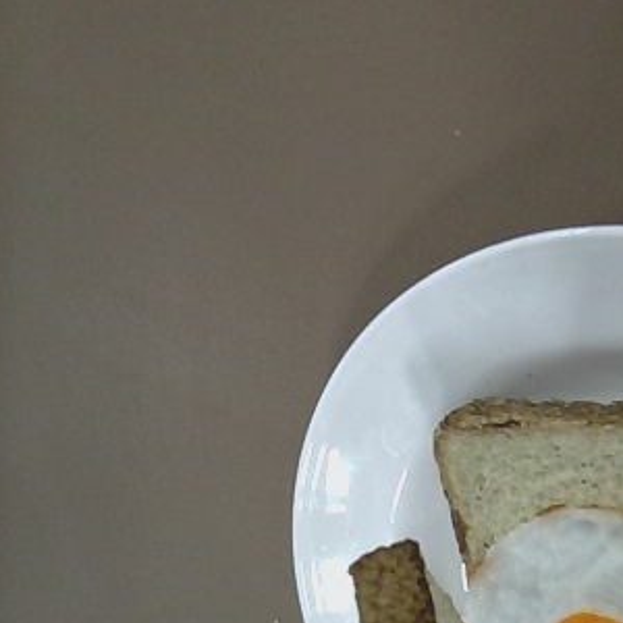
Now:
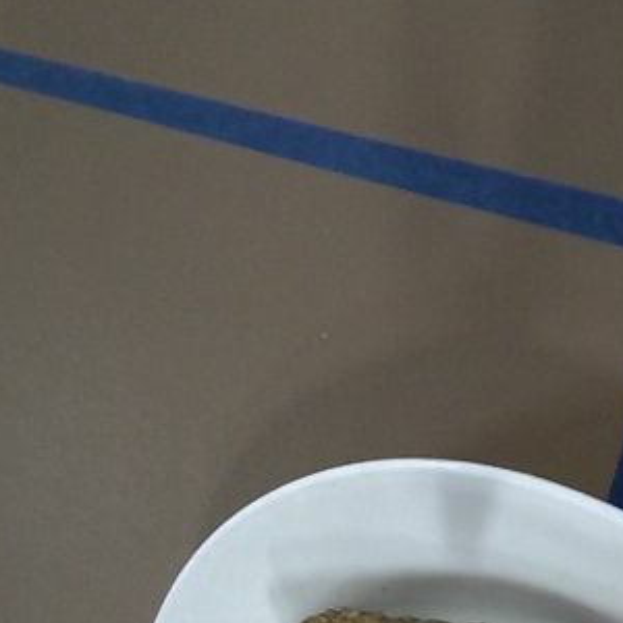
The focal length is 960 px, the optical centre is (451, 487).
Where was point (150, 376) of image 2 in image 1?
[283, 195]
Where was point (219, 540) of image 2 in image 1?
[370, 336]
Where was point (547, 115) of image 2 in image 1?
out of view
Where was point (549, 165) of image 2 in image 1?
out of view
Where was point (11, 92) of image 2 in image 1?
out of view
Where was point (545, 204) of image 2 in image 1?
out of view
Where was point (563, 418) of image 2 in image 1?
out of view
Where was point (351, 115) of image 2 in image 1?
out of view
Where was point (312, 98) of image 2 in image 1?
out of view
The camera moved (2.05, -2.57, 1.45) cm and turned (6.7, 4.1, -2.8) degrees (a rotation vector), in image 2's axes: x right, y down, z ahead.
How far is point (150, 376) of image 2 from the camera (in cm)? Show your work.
In image 1: (283, 195)
Lens distortion: small
Corrected for the turn = (283, 195) rotated by (-6.7, -4.1, 2.8) degrees = (229, 301)
Shift in x = 229 − 150 = 79 px
Pixels from centre = 229 − 451 = -222 px
Depth = (focal length × move right − pixels from centre × move ahead) ÷ shift = (960 × 2.05 − (-222) × 1.45) ÷ 79 = (1968 − (-321.9)) ÷ 79 = 2289.9 ÷ 79 = 29.0 cm
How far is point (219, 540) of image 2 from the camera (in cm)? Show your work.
In image 1: (370, 336)
Lens distortion: small
Corrected for the turn = (370, 336) rotated by (-6.7, -4.1, 2.8) degrees = (306, 443)
Shift in y = 443 − 540 = -97 px
Pixels from centre = 443 − 487 = -44 px
Depth = (focal length × move down − pixels from centre × move ahead) ÷ shift = (960 × (-2.57) − (-44) × 1.45) ÷ (-97) = (-2467.2 − (-63.8)) ÷ (-97) = -2403.4 ÷ (-97) = 24.8 cm
